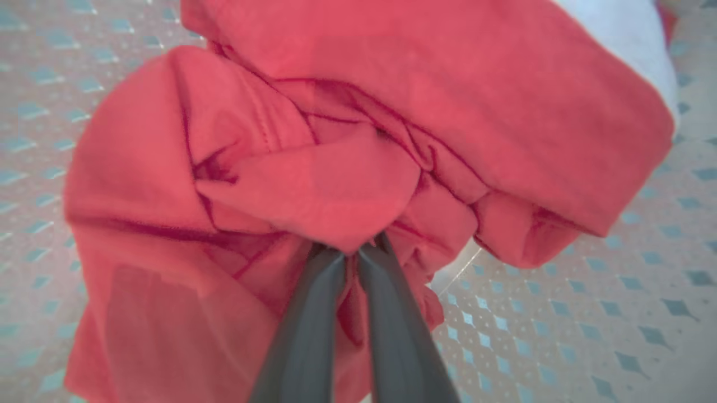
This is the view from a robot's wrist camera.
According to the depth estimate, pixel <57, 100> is 0.11 m from the camera.
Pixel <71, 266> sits 0.13 m from the camera.
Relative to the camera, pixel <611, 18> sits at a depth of 0.18 m.
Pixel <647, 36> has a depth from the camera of 0.18 m.
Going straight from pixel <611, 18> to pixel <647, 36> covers 0.03 m.
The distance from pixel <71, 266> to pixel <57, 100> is 0.08 m.
